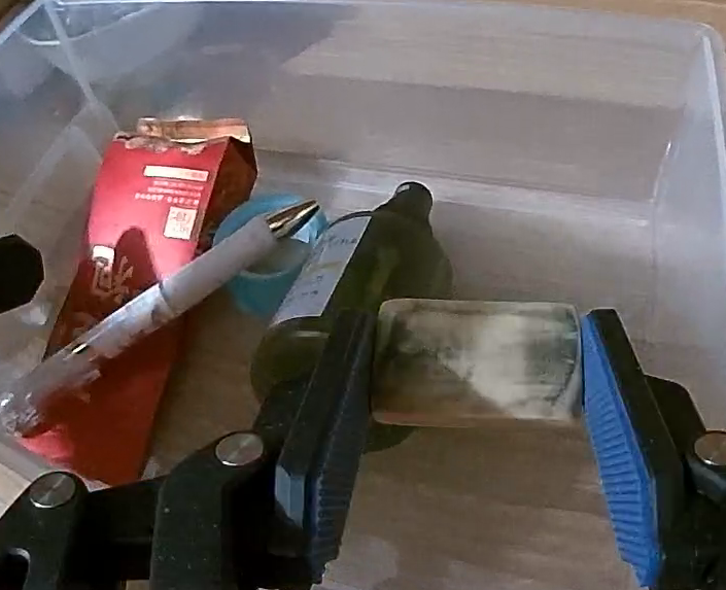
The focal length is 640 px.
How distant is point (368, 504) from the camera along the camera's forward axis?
0.173 meters

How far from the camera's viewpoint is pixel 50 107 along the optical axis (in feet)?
0.791

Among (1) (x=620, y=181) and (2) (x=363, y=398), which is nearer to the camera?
(2) (x=363, y=398)

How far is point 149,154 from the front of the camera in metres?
0.218

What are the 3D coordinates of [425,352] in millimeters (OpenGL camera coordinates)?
(12, -11, -119)

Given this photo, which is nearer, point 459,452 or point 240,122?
point 459,452

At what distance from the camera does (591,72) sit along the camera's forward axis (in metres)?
0.172

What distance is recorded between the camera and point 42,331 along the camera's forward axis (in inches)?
8.86

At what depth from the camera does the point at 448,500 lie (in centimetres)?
16.8

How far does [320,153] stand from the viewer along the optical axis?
0.241 metres

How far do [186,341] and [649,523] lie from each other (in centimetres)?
16.9

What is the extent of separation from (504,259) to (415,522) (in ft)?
0.302

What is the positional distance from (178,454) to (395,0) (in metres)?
0.153

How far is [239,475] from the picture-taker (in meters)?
0.079

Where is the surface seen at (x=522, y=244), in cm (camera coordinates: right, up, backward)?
(5.4, 1.7, -21.0)

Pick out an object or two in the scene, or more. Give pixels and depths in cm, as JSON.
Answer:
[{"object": "small mottled block", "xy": [479, 366], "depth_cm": 11.7}, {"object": "green bottle", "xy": [345, 278], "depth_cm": 15.3}]

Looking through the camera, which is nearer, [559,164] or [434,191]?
[559,164]

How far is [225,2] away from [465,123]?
0.092m
